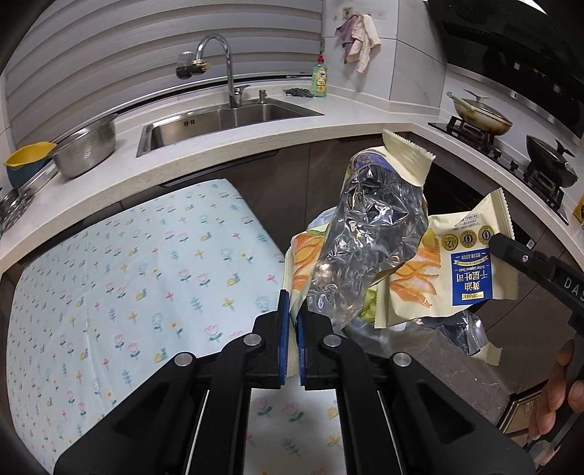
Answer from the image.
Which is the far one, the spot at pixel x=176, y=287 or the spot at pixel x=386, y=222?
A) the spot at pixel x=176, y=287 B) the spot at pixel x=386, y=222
A

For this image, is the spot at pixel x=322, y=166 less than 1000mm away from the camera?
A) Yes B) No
A

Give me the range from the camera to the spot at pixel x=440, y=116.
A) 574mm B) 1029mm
B

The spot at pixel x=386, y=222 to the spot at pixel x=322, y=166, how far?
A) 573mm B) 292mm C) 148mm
A

